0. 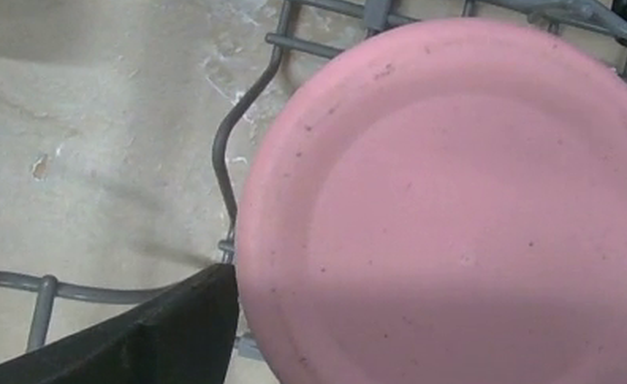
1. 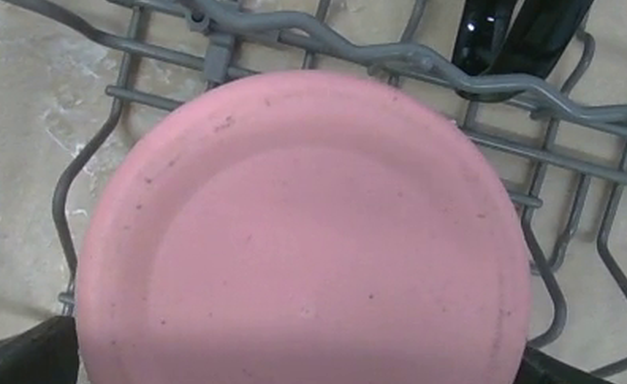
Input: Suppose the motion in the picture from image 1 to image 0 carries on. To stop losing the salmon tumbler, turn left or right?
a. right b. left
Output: a
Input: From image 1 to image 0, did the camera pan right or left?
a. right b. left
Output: b
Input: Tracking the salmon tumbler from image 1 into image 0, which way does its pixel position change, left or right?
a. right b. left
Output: a
